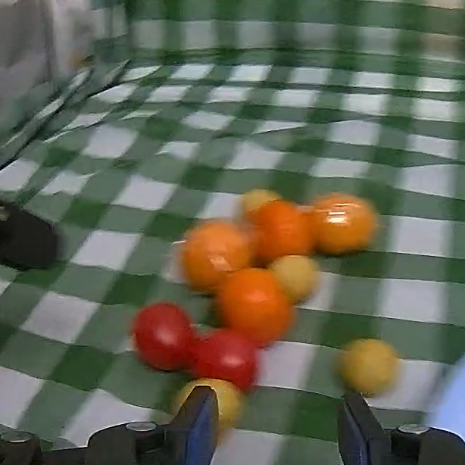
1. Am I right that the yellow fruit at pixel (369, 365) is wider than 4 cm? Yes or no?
no
